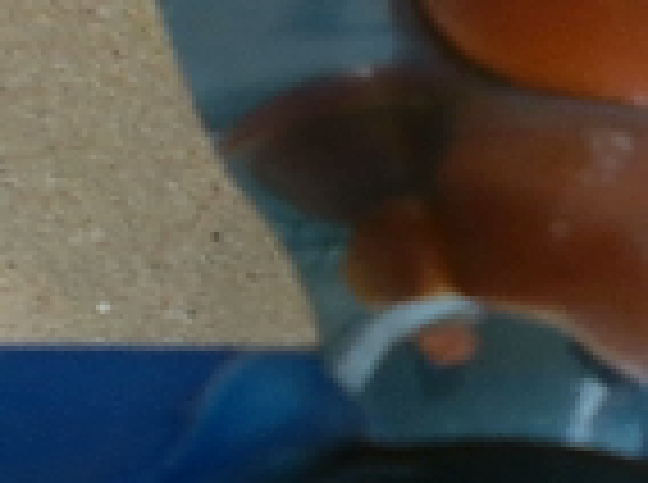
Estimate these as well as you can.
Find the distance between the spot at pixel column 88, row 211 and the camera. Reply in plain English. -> About 0.286 m.
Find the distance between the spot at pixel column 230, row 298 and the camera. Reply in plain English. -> About 0.282 m.
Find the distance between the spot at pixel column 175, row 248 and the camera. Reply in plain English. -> About 0.284 m.
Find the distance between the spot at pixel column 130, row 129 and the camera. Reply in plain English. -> About 0.289 m.
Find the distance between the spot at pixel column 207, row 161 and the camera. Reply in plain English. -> About 0.287 m.
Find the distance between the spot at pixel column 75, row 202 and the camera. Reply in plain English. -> About 0.287 m.
